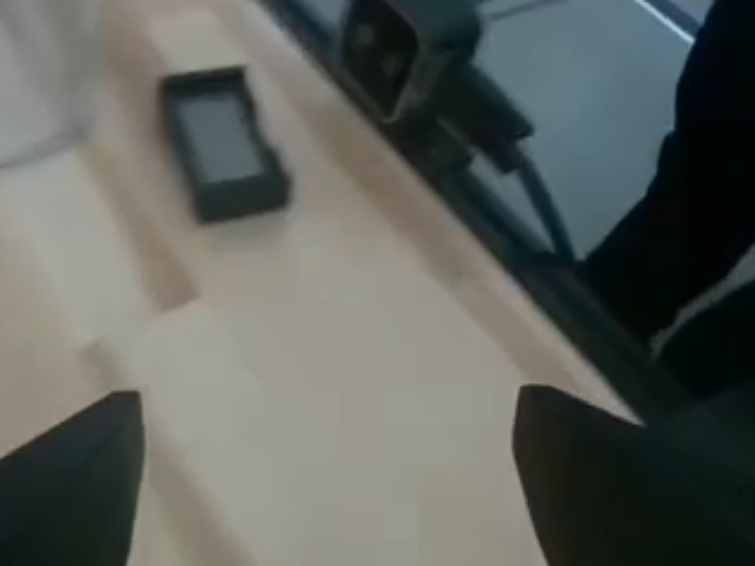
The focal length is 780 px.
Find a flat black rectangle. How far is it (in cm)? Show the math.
Location: (224, 142)
Endpoints: (175, 161), (260, 129)
Apparent span = √((260 − 175)² + (161 − 129)²) = 91 px
Real span ≈ 3.6 cm
Distance from the camera = focal length × real span / apparent span = 780 × 3.6 / 91 = 30.9 cm
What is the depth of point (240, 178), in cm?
29.1
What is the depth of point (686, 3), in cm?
177.7
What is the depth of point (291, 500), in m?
0.23
